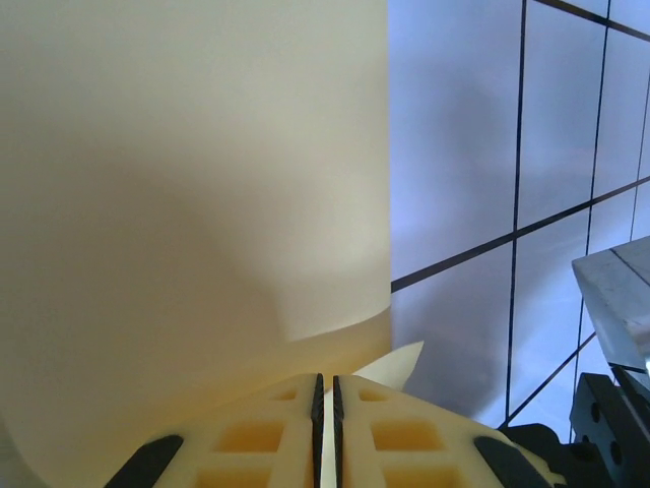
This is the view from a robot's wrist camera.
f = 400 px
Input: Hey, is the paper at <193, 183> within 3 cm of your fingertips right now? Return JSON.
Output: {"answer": false}
